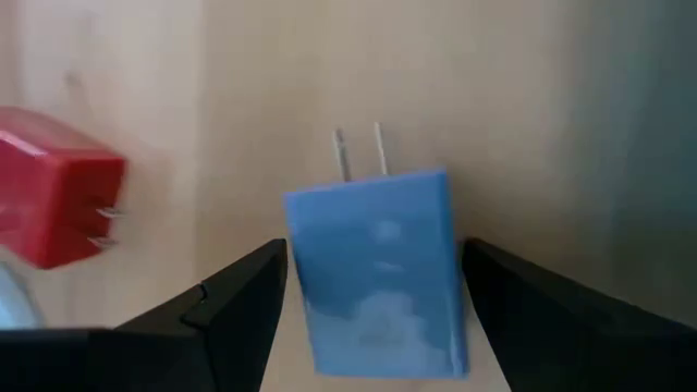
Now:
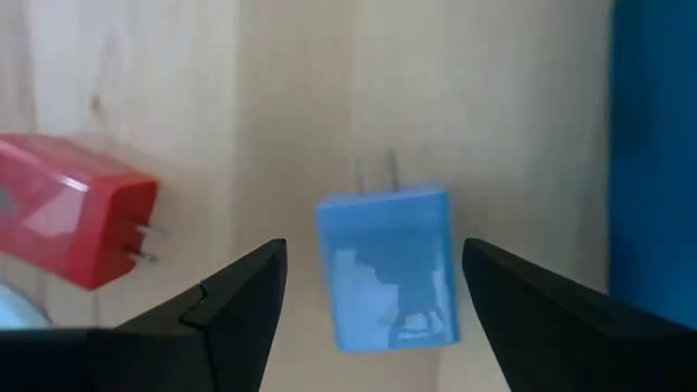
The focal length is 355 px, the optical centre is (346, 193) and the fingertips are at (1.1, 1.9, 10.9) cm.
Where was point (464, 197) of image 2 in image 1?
[468, 186]
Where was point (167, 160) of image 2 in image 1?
[136, 140]
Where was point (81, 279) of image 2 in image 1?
[34, 257]
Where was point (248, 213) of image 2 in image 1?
[214, 200]
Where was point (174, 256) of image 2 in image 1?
[137, 241]
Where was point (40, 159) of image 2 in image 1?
[9, 130]
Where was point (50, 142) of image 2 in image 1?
[28, 114]
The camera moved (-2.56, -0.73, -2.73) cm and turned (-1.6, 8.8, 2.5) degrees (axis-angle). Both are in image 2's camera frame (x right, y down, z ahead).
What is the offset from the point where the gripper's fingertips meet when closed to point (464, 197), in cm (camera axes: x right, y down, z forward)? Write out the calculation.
Match in image 1: (468, 186)
Lens distortion: small
Without the rotation = (468, 186) rotated by (1.6, -8.8, -2.5) degrees = (409, 173)
Disparity in x = 409 - 464 = -55 px
Pixels from centre = 409 - 346 = 63 px
Depth = (focal length × move right - pixels from centre × move ahead) / disparity = (355 × (-2.56) - 63 × (-2.73)) / (-55) = (-908.8 - (-171.99)) / (-55) = -736.81 / (-55) = 13.4 cm
Right of the camera = (x - centre x) × depth / focal length = (464 - 346) × 13.4 / 355 = 4.5 cm
Down from the camera = (y - centre y) × depth / focal length = (197 - 193) × 13.4 / 355 = 0.2 cm
From the fingertips = (right, down, depth) - fingertips = (4.5, 0.2, 13.4) - (1.1, 1.9, 10.9) = (3.4, -1.7, 2.5) cm
Would the fingertips close on that exact spot? no
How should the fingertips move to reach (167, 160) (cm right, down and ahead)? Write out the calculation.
Match in image 1: (136, 140)
Lens distortion: small
Without the rotation = (136, 140) rotated by (1.6, -8.8, -2.5) degrees = (50, 135)
Disparity in x = 50 - 167 = -117 px
Pixels from centre = 50 - 346 = -296 px
Depth = (focal length × move right - pixels from centre × move ahead) / disparity = (355 × (-2.56) - (-296) × (-2.73)) / (-117) = (-908.8 - 808.08) / (-117) = -1716.88 / (-117) = 14.7 cm
Right of the camera = (x - centre x) × depth / focal length = (167 - 346) × 14.7 / 355 = -7.4 cm
Down from the camera = (y - centre y) × depth / focal length = (160 - 193) × 14.7 / 355 = -1.4 cm
From the fingertips = (right, down, depth) - fingertips = (-7.4, -1.4, 14.7) - (1.1, 1.9, 10.9) = (-8.5, -3.3, 3.8) cm
Would the fingertips close on that exact spot? no
